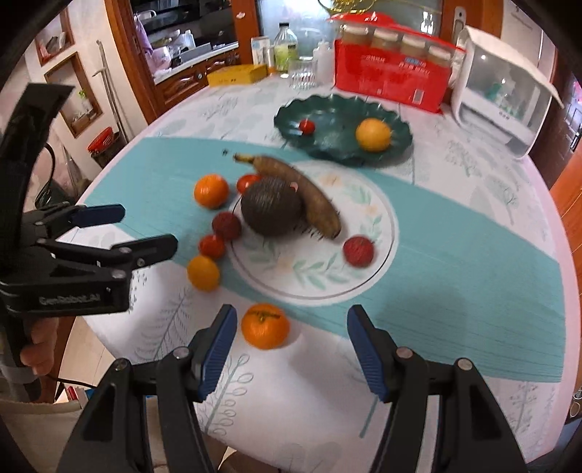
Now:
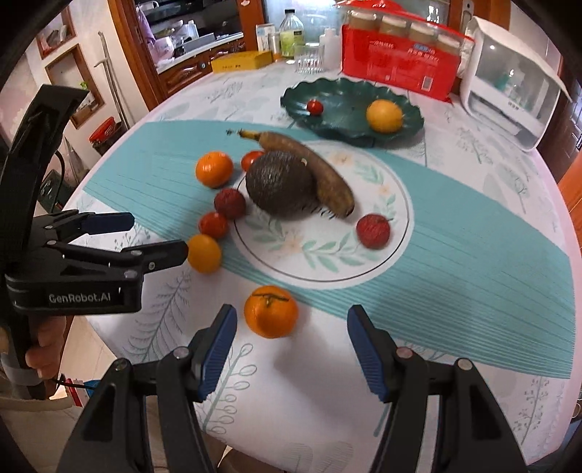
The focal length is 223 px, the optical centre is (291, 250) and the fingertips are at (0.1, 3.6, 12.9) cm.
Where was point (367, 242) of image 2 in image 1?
[353, 262]
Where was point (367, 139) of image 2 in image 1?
[356, 159]
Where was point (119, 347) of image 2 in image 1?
[122, 354]
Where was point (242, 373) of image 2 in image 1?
[240, 380]
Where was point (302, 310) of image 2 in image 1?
[293, 325]
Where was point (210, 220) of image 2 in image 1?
[209, 242]
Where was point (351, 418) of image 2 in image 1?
[342, 421]
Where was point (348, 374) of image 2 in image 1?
[340, 380]
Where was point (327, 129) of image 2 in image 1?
[318, 150]
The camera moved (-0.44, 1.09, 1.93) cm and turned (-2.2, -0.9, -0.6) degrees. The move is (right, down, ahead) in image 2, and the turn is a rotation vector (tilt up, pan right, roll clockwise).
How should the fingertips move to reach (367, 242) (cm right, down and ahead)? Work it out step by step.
Match in image 1: (353, 262)
Lens distortion: small
Without the rotation = (353, 262) rotated by (2.2, 0.9, 0.6) degrees = (357, 254)
Parallax in y = 254 - 242 = 12 px
Pixels from centre = 254 - 250 = 4 px
Depth = (focal length * move down - pixels from centre * move ahead) / parallax = (223 * 1.09 - 4 * 1.93) / 12 = (243.07 - 7.72) / 12 = 235.35 / 12 = 19.6 cm
Right of the camera: about 7.0 cm
Down from the camera: about -0.7 cm
Offset = (right, down, depth) - fingertips = (7.0, -0.7, 19.6) - (0.1, 3.6, 12.9) = (6.9, -4.3, 6.7) cm
Is that point where the fingertips would close? no
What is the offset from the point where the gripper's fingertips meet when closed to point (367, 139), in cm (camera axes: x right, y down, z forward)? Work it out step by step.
Match in image 1: (356, 159)
Lens distortion: too large to triangulate
Estimated depth: about 26.2 cm
Right of the camera: about 10.2 cm
Down from the camera: about -15.0 cm
Offset = (right, down, depth) - fingertips = (10.2, -15.0, 26.2) - (0.1, 3.6, 12.9) = (10.1, -18.6, 13.3) cm
Is that point where the fingertips would close? no
